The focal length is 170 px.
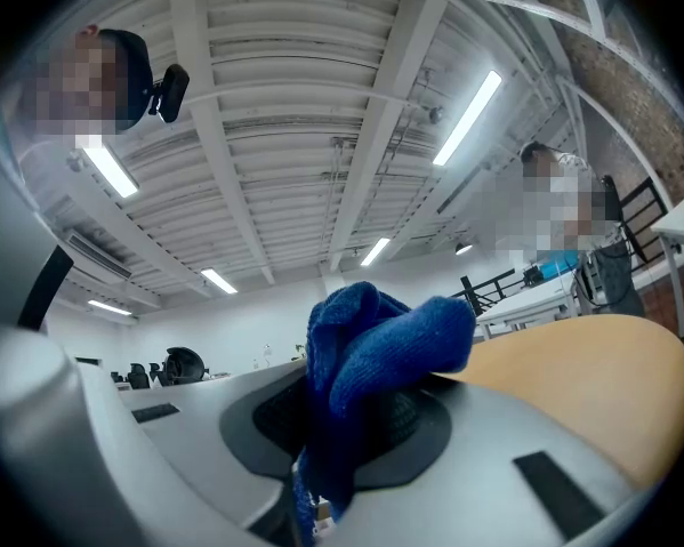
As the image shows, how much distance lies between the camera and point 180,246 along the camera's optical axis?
220.5cm

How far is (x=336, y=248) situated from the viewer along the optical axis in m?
3.42

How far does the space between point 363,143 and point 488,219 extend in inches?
147.39

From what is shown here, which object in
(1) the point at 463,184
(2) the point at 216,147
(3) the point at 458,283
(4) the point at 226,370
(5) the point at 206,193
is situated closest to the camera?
(2) the point at 216,147

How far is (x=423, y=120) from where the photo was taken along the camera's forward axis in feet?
4.97

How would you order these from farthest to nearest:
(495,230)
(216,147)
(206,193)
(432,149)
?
(495,230)
(432,149)
(206,193)
(216,147)

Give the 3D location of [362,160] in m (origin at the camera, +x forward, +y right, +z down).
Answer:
(1.719, 0.231, -1.268)

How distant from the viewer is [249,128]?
1196 mm

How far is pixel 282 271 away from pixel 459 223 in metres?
4.42

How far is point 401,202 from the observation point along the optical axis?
2.97 meters

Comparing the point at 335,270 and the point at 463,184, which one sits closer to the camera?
the point at 463,184

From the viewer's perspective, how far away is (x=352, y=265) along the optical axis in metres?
4.24

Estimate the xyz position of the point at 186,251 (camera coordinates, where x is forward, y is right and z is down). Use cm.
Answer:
(237.3, -268.1, -36.4)

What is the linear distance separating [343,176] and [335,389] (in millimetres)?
2449

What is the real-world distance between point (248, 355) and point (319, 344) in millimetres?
3996

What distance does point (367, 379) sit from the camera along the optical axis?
7.4cm

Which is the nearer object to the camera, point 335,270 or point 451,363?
point 451,363

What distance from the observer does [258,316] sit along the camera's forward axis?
3.50 metres

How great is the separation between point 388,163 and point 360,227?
1436 mm

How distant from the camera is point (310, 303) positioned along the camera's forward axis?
384.4cm

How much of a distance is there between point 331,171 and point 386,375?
235.0 centimetres

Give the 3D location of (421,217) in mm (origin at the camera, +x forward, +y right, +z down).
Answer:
(3162, 1593, -1111)

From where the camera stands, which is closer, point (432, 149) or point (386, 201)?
point (432, 149)
